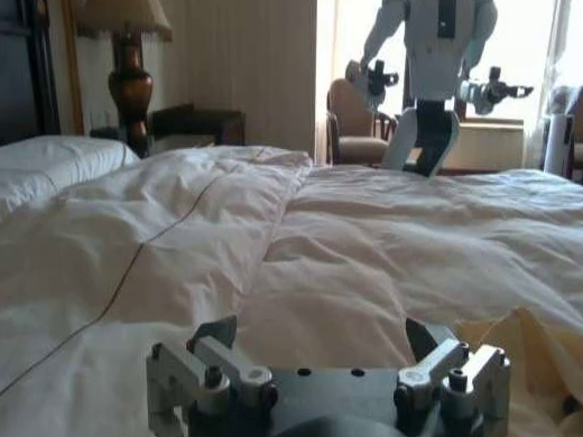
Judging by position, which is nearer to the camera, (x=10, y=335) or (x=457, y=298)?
(x=10, y=335)

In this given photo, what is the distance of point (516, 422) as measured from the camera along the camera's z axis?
0.367 m

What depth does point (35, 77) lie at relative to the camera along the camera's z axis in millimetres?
1504

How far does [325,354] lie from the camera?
0.496m

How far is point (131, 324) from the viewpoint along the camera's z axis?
0.462m

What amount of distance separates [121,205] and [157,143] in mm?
1476

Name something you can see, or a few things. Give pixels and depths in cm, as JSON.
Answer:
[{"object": "lamp", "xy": [126, 25], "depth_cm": 175.4}]

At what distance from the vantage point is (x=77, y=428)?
13.03 inches

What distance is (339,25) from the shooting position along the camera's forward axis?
403.4 cm

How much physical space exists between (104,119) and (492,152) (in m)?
3.942

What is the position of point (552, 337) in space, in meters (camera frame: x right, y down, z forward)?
(0.335, 0.115, 0.455)

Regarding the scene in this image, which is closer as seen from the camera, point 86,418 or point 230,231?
point 86,418

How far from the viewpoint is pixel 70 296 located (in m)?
0.518

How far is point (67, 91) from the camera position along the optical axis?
174.7 cm

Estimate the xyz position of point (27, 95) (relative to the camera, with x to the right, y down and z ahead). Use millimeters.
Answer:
(-1050, -368, 1475)

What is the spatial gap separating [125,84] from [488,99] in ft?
5.580

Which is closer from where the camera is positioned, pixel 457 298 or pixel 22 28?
pixel 457 298

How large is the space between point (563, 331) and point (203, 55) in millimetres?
3208
